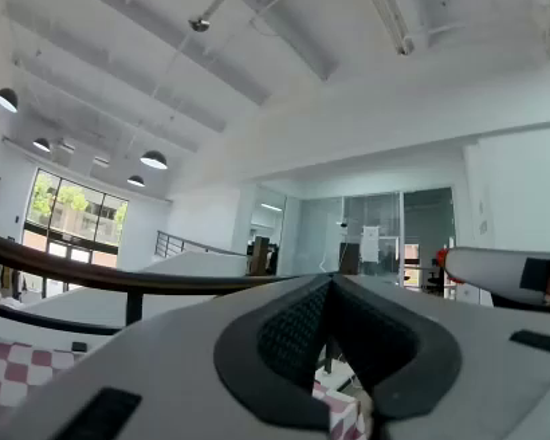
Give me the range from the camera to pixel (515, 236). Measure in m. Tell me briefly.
Depth: 0.83 m.
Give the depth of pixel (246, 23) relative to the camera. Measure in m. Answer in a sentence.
It's about 1.90 m away.
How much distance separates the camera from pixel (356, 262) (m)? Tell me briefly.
Somewhere near 1.83 m.
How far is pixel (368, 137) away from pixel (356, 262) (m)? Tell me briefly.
Somewhere around 1.27 m.
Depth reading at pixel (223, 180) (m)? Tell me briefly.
Around 3.90 m.
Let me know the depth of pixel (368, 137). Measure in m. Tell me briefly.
Around 1.77 m.
